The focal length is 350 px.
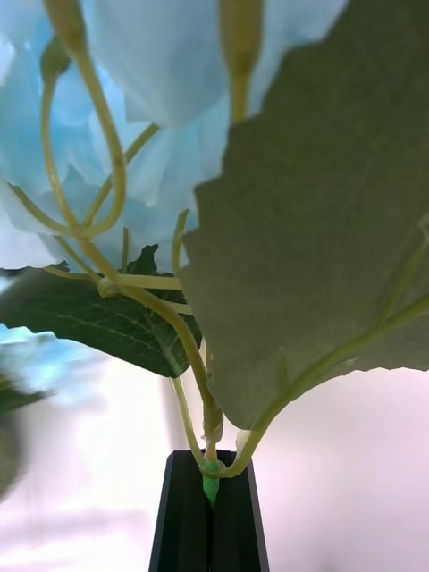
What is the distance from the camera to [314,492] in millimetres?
291

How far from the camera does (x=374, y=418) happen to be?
0.30 meters

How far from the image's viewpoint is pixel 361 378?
11.92 inches

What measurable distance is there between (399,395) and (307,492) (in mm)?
114

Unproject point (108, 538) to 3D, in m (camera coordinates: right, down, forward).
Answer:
(-0.084, 0.205, 0.282)

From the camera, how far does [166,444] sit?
0.29 metres

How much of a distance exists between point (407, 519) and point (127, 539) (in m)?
0.23

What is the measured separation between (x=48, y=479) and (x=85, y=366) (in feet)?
0.32

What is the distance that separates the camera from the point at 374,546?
0.934 ft

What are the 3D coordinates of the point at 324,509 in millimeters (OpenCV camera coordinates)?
(94, 187, 289)

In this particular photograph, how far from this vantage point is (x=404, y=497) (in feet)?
0.95

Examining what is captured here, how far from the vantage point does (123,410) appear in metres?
0.29

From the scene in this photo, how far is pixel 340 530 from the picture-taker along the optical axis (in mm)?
287
